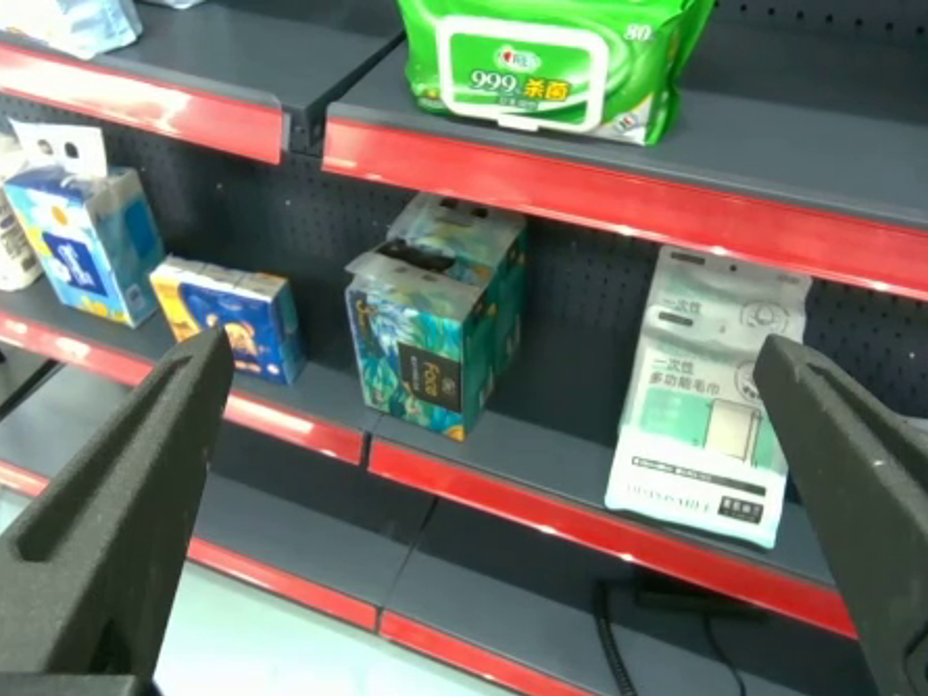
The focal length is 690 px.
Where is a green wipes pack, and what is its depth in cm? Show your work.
Pixel: (528, 63)
Endpoints: (407, 71), (678, 71)
Apparent size = 678 - 407 = 271 px
True size: about 18.1 cm
Distance from the camera = focal length * true size / apparent size = 690 * 18.1 / 271 = 46.1 cm
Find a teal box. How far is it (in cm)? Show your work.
Pixel: (84, 215)
Endpoints: (64, 170), (139, 321)
Apparent size = sqrt((139 - 64)^2 + (321 - 170)^2) = 169 px
True size: about 19.0 cm
Distance from the camera = focal length * true size / apparent size = 690 * 19.0 / 169 = 77.6 cm
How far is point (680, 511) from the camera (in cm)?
67.9
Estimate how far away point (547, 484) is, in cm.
72.5
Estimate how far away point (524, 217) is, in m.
0.74
